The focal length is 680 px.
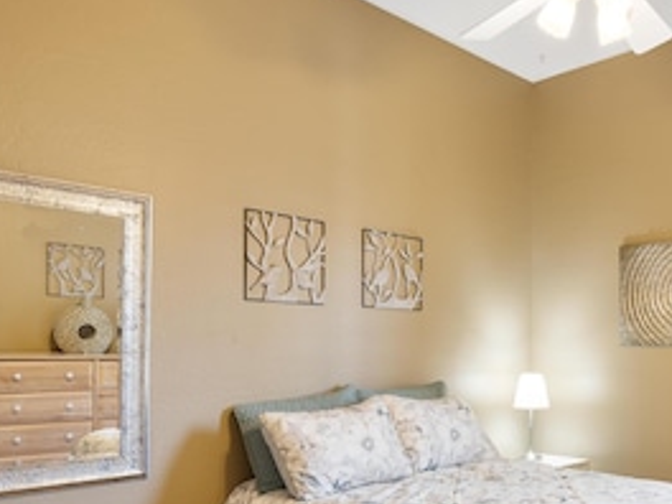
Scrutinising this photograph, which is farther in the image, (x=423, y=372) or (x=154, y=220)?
(x=423, y=372)

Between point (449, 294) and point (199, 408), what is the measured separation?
5.14 feet

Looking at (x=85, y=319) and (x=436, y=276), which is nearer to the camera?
(x=85, y=319)

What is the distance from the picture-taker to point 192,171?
3.18 metres

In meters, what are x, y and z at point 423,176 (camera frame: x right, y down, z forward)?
(0.53, -0.40, 3.95)

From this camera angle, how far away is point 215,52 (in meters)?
3.31

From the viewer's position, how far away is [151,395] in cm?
294

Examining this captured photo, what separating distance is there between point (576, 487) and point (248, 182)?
197 centimetres

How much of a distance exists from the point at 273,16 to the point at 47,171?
1.25 meters

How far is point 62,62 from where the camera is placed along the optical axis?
2.96 meters

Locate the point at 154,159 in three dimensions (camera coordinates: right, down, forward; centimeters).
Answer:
(-67, -34, 311)

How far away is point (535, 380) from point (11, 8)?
113 inches

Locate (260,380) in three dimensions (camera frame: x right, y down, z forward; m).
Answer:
(-0.31, 0.60, 3.23)

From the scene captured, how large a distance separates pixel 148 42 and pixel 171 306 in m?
1.05

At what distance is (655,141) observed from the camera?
3757 millimetres

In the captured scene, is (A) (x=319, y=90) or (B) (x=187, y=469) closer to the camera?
(B) (x=187, y=469)

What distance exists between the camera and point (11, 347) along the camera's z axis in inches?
107

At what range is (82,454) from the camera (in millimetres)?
2775

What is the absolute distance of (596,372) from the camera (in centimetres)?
388

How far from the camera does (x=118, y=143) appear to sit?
3.03 meters

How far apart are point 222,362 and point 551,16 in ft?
6.35
